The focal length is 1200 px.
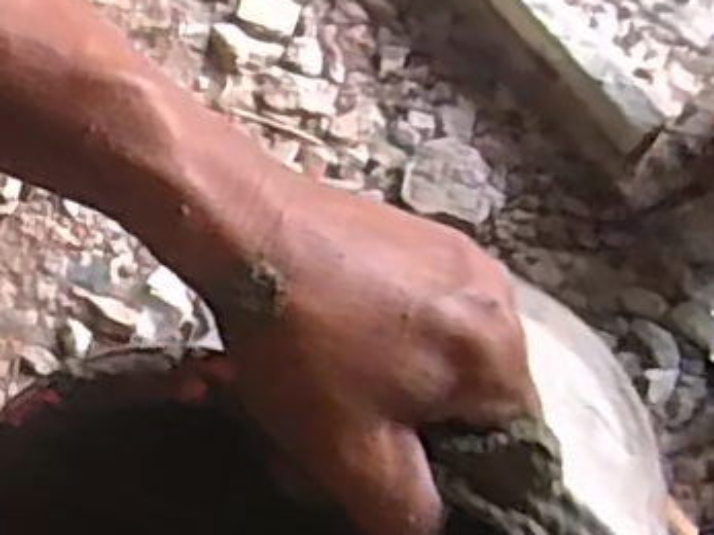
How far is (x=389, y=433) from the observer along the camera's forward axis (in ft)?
1.051

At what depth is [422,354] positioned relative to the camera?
0.316 meters

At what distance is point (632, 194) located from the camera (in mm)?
1264

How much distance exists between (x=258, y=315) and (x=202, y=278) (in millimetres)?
18

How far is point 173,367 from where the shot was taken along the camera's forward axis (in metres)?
0.380

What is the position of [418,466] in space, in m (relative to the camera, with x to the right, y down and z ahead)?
(0.016, 0.053, 0.325)

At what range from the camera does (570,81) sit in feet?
4.178

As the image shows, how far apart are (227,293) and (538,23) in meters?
1.026

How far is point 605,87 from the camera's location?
1240 millimetres

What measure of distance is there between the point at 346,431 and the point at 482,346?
0.042 metres

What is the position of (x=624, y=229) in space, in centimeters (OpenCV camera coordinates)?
(27.3, -4.0, 127.4)

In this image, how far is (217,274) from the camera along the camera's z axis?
31.1 cm

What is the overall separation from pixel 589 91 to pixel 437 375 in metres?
0.983

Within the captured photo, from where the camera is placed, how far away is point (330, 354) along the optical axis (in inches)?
12.30

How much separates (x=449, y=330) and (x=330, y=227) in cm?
4.2

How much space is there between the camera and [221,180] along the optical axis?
0.310m

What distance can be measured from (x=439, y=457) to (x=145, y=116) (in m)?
0.123

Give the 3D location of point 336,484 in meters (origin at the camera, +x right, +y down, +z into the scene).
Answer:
(-0.006, 0.060, 0.331)
